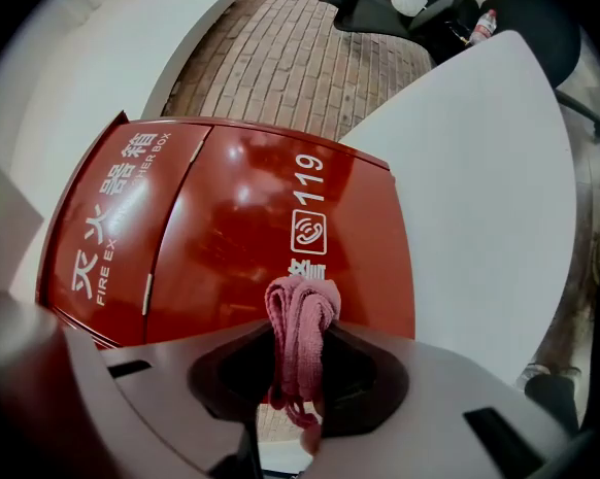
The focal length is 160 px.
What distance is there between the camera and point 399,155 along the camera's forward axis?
0.801ft

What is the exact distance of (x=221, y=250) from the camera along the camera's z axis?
0.13m

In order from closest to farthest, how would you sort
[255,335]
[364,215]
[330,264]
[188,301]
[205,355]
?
1. [205,355]
2. [255,335]
3. [188,301]
4. [330,264]
5. [364,215]

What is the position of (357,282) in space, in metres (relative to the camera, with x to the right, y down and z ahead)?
(0.059, 0.045, 0.151)

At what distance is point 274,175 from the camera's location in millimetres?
169

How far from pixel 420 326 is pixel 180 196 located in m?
0.34

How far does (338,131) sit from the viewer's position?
550mm

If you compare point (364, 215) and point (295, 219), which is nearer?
point (295, 219)

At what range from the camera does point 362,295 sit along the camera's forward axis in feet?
0.49

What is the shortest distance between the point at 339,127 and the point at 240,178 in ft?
1.96

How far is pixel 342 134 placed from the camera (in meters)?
0.56

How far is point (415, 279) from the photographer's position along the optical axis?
194 millimetres

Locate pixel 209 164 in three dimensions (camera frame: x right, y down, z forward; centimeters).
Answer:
(-10.4, -8.6, 15.4)

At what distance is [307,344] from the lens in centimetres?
7.8

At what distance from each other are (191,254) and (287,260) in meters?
0.09

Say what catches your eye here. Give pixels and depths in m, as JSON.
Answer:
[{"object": "cloth", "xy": [302, 321], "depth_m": 0.084}]

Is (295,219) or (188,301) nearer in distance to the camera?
(188,301)

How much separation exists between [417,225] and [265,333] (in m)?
0.25
